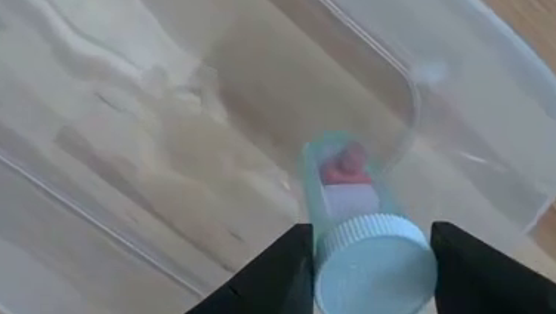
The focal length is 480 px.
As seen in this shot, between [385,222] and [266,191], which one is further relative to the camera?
[266,191]

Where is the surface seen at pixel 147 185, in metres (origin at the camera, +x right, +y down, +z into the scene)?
(-0.047, 0.011, 0.183)

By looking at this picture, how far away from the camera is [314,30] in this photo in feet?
0.554

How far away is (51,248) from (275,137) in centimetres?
9.4

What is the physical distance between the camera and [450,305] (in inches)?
3.43

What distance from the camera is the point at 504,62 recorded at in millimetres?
168

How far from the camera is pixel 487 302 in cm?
7.1

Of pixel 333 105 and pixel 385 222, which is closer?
pixel 385 222

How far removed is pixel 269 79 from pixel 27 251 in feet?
0.364

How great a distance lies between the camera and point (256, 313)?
6.6 cm

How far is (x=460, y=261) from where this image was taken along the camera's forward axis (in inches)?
3.21

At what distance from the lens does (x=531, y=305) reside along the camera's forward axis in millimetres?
63

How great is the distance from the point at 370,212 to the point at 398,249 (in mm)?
14

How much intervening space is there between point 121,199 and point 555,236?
0.169 meters

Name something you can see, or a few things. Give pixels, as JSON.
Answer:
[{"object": "clear bottle", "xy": [361, 254]}]

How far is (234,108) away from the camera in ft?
0.577

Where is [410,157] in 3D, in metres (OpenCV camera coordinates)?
(0.050, 0.000, 0.177)
